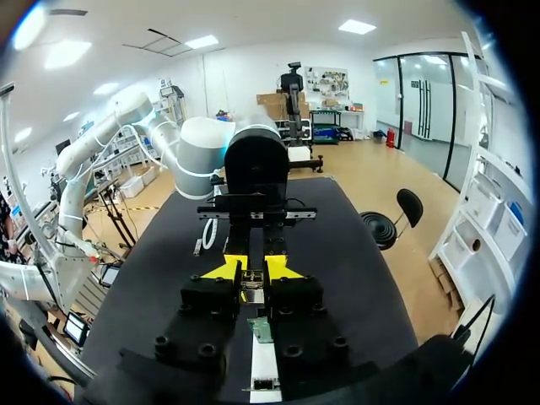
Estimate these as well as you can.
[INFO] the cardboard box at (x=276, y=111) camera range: 301.9 cm.
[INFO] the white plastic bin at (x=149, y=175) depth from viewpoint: 289.9 cm.
